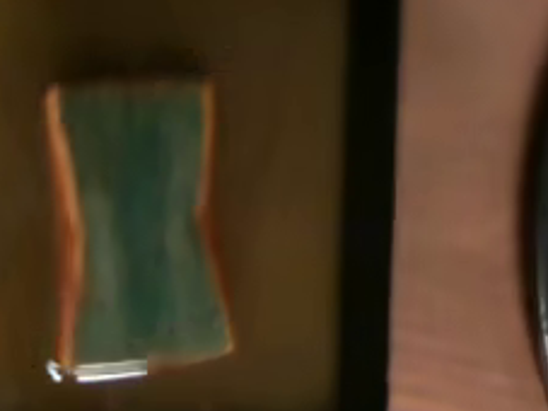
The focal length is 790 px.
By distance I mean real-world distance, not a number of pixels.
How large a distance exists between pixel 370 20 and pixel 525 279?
12.1cm

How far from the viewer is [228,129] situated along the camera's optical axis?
28.2 cm

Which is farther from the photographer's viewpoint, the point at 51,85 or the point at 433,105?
the point at 433,105

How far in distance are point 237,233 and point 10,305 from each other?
80 mm

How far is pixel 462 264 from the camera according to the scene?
30.8cm

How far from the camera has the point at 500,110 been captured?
1.010 ft

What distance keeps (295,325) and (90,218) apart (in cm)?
8.7

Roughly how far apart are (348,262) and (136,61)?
10.6 cm

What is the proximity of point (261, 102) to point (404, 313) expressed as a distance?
97mm

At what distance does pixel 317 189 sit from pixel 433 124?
0.176ft

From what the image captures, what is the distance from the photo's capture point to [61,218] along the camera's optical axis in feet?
0.890

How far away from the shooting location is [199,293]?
262mm

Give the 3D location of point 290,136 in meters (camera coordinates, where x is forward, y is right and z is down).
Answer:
(0.288, 0.006, -0.026)

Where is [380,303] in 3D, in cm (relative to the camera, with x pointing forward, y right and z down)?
(28.3, 3.8, 3.4)

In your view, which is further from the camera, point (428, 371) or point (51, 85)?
point (428, 371)

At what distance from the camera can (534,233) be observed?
31.2 cm

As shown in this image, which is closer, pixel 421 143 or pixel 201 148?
pixel 201 148

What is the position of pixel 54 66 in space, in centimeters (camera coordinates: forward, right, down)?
(26.8, -7.5, -4.8)

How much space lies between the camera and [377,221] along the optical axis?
0.937 feet

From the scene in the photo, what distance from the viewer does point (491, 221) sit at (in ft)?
1.017

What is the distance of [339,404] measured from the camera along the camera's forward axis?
0.971ft
